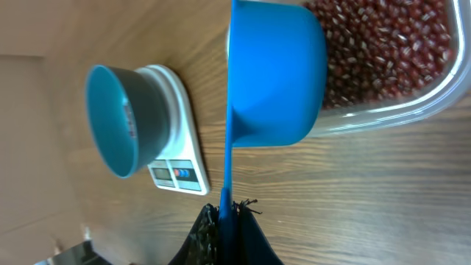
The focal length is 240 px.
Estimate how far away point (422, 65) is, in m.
0.150
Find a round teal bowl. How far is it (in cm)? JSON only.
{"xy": [116, 121], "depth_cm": 42.4}
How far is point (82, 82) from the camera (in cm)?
68.1
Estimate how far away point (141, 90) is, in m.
0.316
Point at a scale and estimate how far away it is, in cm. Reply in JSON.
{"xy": [177, 170], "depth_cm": 40.5}
